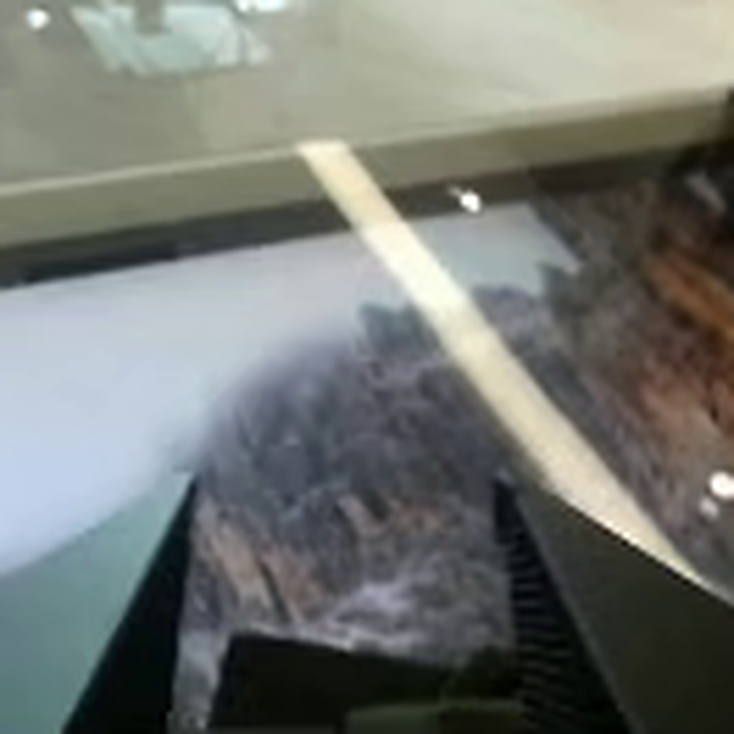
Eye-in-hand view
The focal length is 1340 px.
**Question:** Which of point column 469, row 13 or point column 358, row 286 is the shorter distance from the camera?
**Answer:** Point column 358, row 286

**Question:** What is the depth value of point column 319, row 169?
**Answer:** About 108.5 centimeters

**Question:** Report the depth value at point column 653, row 353.
**Answer:** About 98.0 centimeters

